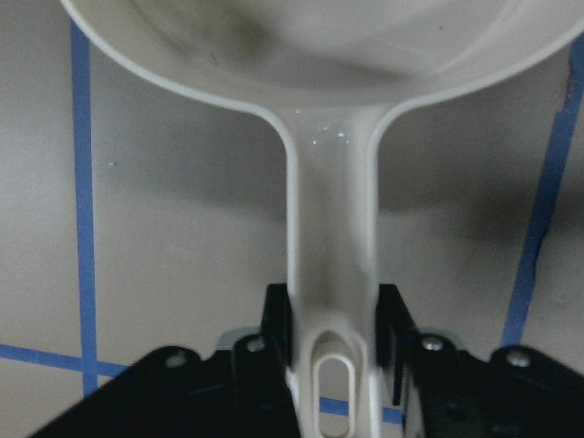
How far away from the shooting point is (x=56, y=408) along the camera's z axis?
0.268 meters

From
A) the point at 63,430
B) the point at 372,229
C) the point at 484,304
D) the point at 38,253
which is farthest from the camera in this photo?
the point at 38,253

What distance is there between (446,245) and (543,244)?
47mm

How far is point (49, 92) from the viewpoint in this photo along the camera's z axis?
0.764ft

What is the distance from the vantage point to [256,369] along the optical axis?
0.099 meters

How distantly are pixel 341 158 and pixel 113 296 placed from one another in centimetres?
16.6

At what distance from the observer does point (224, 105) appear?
152 mm

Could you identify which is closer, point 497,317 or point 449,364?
point 449,364

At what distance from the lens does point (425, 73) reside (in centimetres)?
18.3

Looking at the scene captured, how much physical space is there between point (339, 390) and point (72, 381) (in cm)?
15.9

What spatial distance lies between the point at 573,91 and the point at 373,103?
4.55 inches

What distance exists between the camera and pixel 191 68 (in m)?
0.177

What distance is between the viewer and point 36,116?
23.6 cm

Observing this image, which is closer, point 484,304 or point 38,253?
point 484,304

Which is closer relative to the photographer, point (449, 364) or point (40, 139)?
point (449, 364)

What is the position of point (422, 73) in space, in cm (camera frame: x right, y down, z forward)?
(5.5, -6.2, 18.4)

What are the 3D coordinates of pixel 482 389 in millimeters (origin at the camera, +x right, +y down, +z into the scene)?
(46, 41, 105)

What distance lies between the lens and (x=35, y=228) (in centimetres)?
24.8

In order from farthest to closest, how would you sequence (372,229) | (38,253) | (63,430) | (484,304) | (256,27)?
(38,253) → (484,304) → (256,27) → (372,229) → (63,430)

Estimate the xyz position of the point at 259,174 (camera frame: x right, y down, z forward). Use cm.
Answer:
(-1.7, -2.3, 22.6)

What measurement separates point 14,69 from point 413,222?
224mm

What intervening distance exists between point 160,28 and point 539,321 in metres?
0.226

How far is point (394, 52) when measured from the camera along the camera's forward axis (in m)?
0.188
